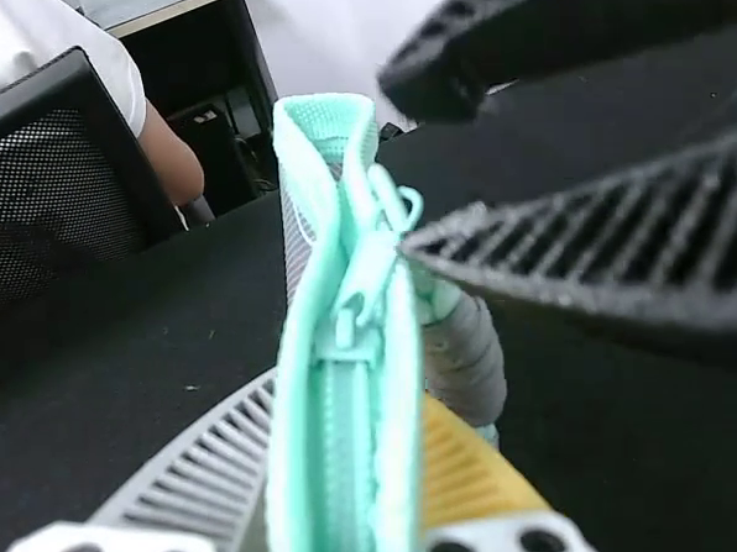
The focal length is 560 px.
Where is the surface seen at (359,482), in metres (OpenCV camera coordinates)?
(-0.001, 0.029, 0.080)

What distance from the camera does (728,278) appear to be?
0.052m

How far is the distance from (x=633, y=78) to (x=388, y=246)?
523 mm

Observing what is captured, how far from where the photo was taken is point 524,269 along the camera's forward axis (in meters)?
0.066

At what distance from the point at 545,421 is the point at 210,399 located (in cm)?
19.9

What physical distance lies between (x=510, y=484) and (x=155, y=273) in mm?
431

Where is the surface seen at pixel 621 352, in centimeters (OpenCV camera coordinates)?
(13.7, 4.1, 31.0)

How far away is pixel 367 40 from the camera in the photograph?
161.1 cm

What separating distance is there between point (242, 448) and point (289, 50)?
1810 mm

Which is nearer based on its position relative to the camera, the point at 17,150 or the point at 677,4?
the point at 677,4

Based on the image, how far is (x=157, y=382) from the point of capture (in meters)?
0.371

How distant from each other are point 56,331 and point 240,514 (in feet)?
1.399

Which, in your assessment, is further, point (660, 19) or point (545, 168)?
point (545, 168)

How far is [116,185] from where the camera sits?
1.918 ft

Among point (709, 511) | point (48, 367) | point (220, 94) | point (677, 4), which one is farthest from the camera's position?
point (220, 94)

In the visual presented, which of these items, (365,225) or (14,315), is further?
(14,315)

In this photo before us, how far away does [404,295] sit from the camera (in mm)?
91

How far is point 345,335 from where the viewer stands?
0.090 m

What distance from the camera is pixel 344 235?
102mm

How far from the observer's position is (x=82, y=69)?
48.1cm

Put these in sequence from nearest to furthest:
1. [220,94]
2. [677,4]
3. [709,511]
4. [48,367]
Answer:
[677,4], [709,511], [48,367], [220,94]

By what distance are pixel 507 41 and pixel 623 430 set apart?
242mm

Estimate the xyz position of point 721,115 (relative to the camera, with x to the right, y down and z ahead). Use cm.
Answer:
(28.1, -12.8, 45.5)
